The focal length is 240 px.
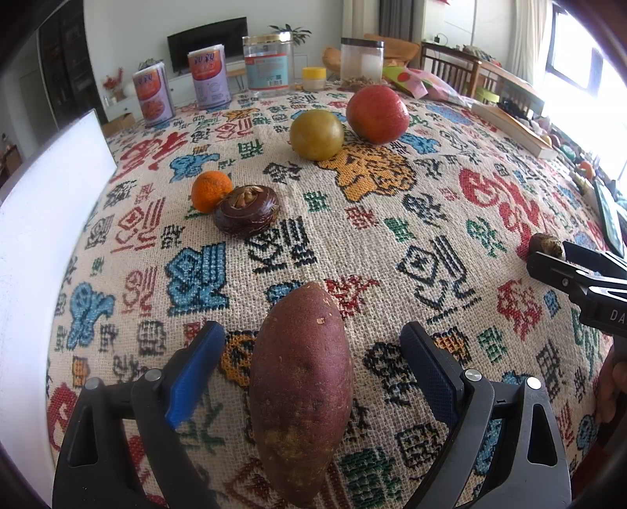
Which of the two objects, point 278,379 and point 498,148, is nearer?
point 278,379

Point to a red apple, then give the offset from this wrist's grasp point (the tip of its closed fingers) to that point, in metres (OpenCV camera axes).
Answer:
[377, 113], offset (0.064, -0.174, 0.065)

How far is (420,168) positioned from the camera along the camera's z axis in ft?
0.658

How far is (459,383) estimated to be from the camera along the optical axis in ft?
0.205

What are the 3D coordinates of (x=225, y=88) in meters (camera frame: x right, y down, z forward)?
(-0.150, -0.302, 0.329)

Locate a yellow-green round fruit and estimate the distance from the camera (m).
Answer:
(317, 134), 0.183 m

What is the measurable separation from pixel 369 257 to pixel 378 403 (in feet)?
0.275

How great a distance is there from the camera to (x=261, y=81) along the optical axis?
33.2 cm

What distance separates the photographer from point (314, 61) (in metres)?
2.013

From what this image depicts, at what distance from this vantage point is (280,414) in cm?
6.5

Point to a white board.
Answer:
(43, 235)

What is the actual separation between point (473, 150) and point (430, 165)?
0.128 metres

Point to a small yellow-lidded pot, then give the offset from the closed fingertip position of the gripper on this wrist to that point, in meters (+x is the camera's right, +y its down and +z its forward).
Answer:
[314,78], offset (0.008, -0.371, 0.227)

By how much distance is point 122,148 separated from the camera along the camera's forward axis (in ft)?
0.948

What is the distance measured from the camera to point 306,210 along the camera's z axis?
6.68 inches

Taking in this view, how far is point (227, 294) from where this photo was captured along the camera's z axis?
13.0cm

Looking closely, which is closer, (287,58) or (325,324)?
(325,324)

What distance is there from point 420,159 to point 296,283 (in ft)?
0.601

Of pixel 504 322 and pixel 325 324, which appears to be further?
pixel 504 322

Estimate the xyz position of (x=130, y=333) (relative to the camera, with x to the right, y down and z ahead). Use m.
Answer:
(-0.109, 0.045, 0.112)

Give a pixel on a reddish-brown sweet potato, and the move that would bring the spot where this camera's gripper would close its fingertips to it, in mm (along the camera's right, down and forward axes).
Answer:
[301, 387], offset (-2, 5, -63)

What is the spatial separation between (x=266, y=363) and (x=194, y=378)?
3.0cm
